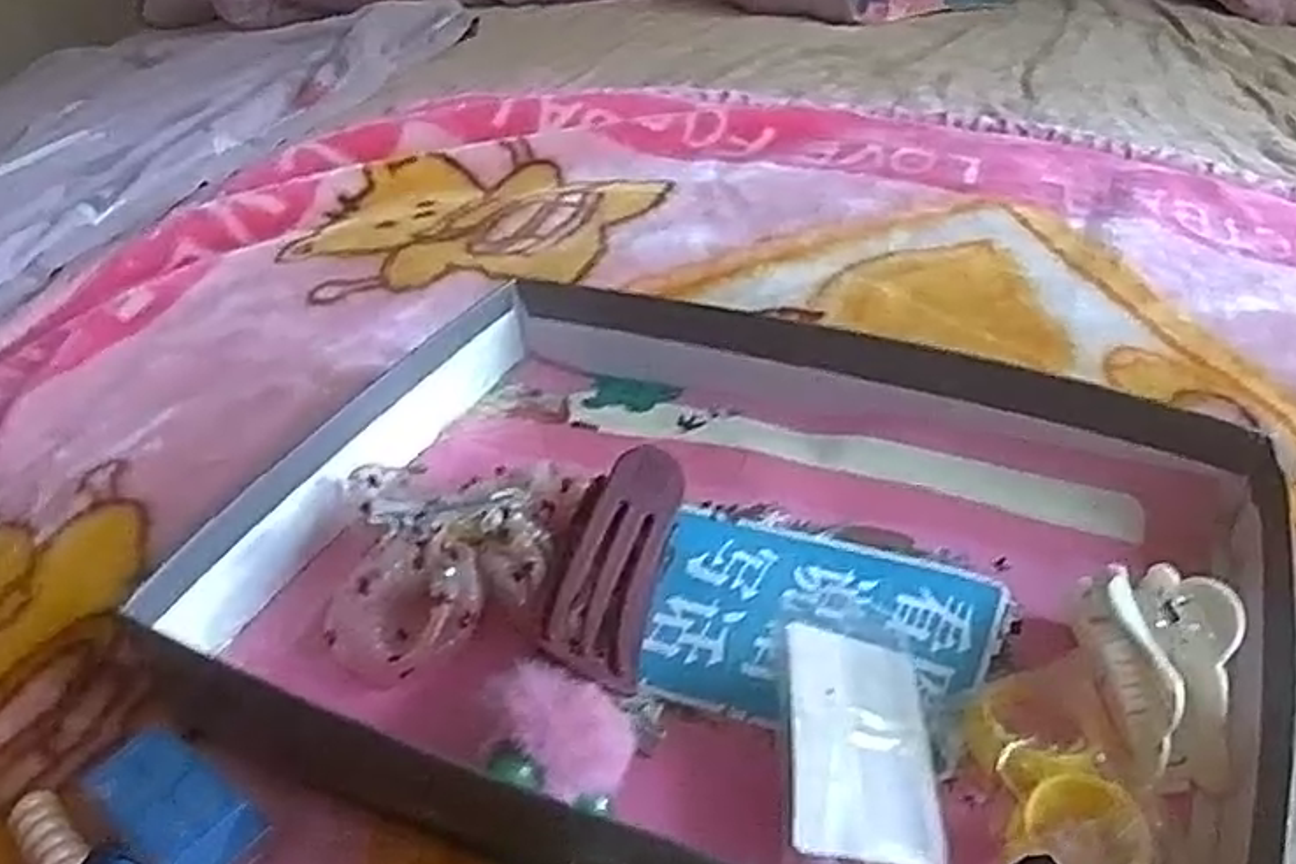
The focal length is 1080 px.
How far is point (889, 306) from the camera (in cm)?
47.6
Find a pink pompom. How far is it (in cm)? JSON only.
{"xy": [564, 724], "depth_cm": 25.2}
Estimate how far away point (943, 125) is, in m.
0.697
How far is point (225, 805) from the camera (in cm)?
25.4
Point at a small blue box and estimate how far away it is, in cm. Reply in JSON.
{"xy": [174, 812], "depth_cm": 25.3}
